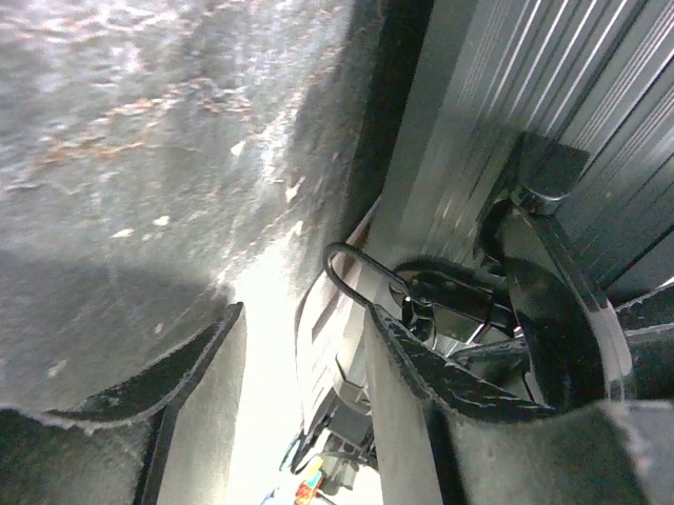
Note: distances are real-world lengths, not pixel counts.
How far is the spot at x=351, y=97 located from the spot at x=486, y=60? approx. 5.9 centimetres
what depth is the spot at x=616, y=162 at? approx. 11.7 centimetres
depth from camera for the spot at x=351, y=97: approx. 16.0 centimetres
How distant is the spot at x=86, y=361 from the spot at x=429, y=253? approx. 11.4 centimetres
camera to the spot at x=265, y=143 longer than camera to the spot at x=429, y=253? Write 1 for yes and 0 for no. 0
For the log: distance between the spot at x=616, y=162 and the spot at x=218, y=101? approx. 9.7 centimetres
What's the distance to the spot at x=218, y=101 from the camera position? approx. 9.1 centimetres
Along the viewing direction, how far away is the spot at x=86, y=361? approx. 9.0 centimetres
